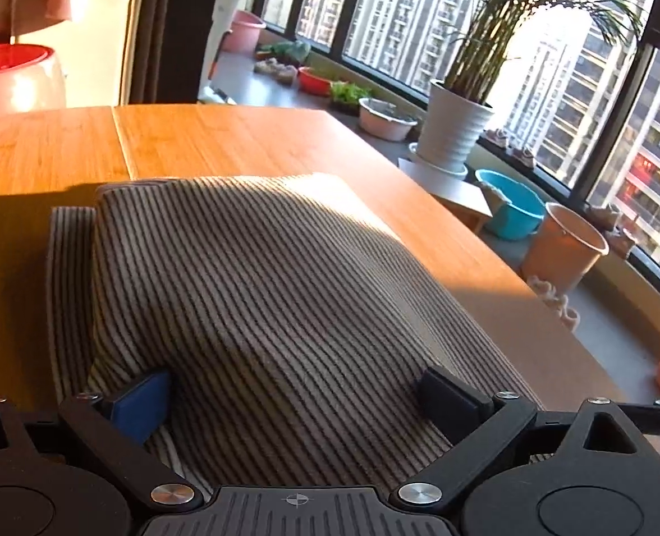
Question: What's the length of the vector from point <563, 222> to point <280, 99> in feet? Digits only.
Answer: 5.5

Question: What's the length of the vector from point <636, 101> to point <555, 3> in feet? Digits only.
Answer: 1.8

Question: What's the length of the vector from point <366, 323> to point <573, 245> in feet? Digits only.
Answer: 4.7

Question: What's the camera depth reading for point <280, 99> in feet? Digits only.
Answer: 7.6

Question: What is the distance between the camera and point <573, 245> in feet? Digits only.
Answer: 4.3

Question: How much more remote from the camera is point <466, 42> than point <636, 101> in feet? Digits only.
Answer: 1.0

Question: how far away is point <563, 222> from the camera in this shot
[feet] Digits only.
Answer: 4.8

